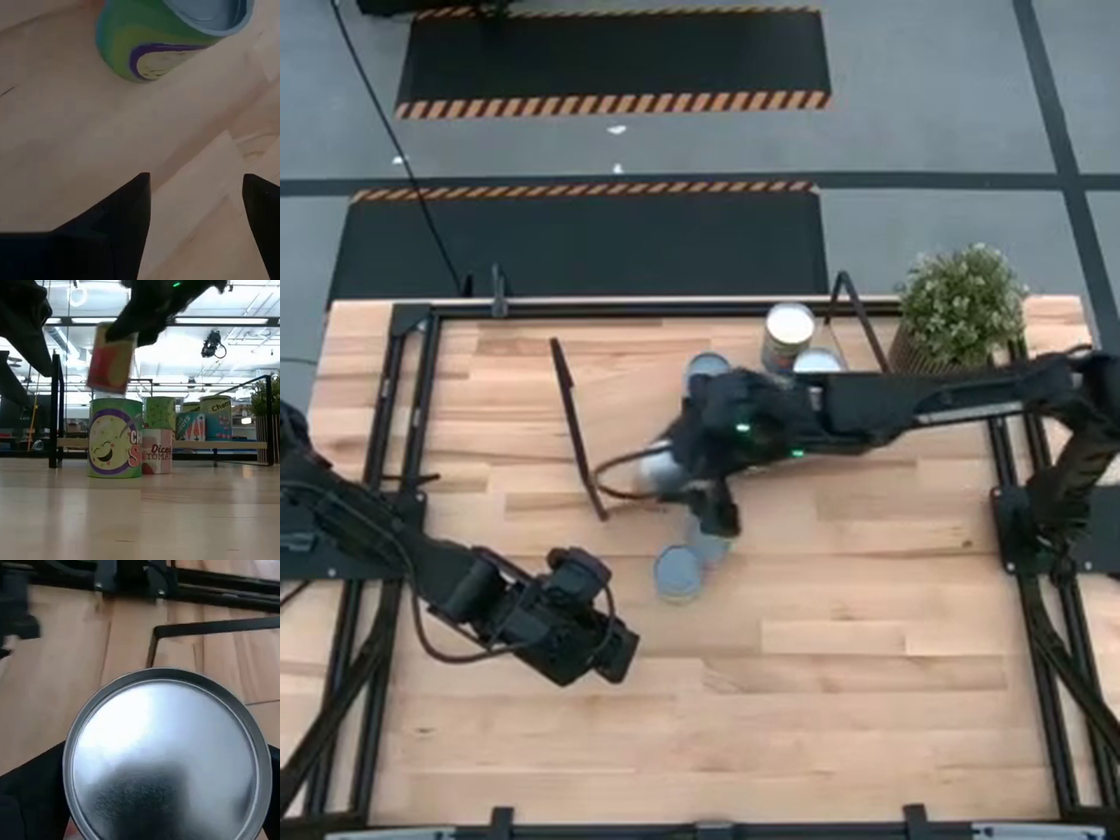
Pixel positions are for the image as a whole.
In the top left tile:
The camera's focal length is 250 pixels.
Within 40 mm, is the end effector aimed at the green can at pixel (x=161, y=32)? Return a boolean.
false
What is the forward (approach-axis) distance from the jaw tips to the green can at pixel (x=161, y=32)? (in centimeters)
About 3.3 cm along the axis.
